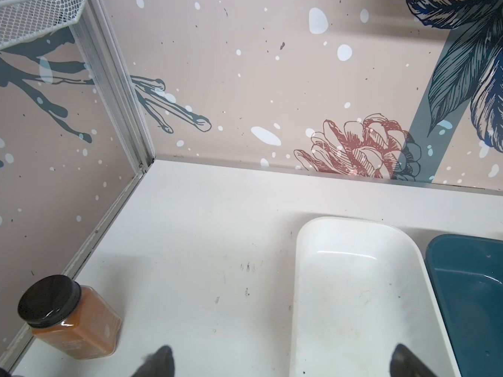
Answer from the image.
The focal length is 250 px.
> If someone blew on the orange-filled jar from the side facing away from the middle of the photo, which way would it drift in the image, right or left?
Right
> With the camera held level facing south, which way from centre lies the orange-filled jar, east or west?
East
